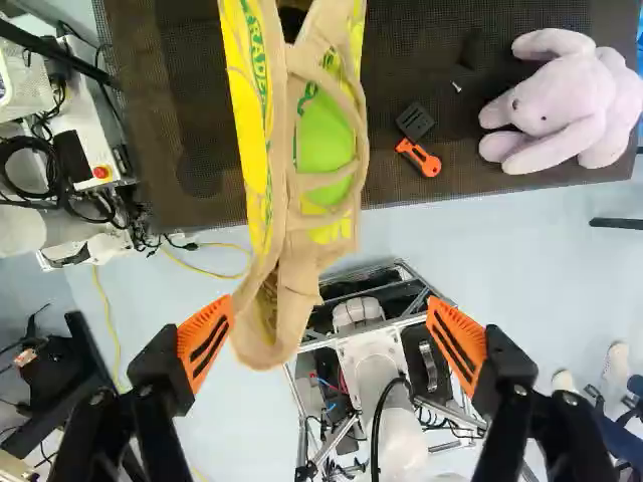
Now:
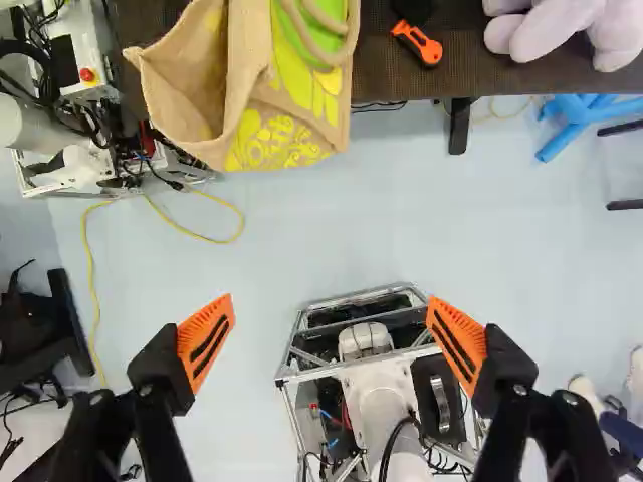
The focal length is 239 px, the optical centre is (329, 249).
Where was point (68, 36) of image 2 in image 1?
[73, 132]
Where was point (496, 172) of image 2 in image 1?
[487, 198]
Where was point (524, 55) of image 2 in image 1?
[516, 171]
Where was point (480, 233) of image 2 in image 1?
[473, 255]
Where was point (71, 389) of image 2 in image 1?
hidden
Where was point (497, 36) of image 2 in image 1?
[492, 151]
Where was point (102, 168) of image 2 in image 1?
[122, 244]
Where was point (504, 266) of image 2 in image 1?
[495, 283]
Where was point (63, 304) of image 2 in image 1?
[83, 341]
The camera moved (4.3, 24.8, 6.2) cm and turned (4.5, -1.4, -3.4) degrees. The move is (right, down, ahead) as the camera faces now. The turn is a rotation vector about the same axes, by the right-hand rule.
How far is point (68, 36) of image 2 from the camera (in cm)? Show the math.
Same point in image 1: (73, 132)
Lens distortion: too large to triangulate
Depth by eye ≈ 55.1 cm
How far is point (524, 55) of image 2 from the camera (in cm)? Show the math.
Same point in image 1: (516, 171)
Lens distortion: too large to triangulate
Depth by eye ≈ 40.4 cm
